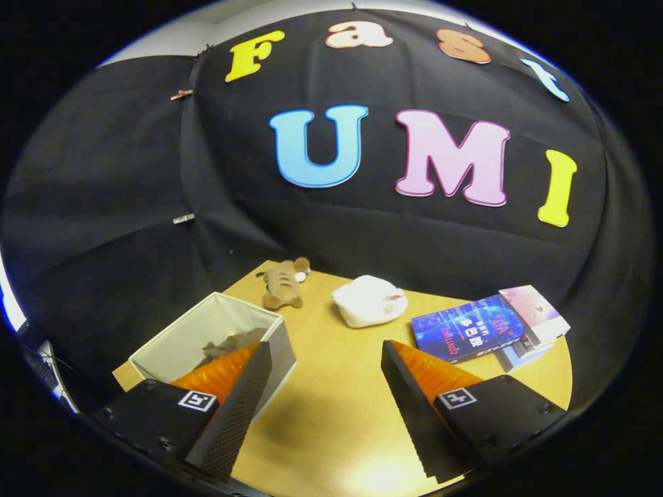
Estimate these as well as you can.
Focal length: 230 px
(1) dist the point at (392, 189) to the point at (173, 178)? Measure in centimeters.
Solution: 95.6 centimeters or so.
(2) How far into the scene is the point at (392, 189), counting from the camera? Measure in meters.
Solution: Its depth is about 0.664 meters.
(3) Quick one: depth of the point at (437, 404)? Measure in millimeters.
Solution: The depth is 64 millimeters.
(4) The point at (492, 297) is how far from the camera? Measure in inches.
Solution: Somewhere near 19.5 inches.
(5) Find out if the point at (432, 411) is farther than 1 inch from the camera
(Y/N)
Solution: Y.
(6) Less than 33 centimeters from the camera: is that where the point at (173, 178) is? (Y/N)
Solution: N.
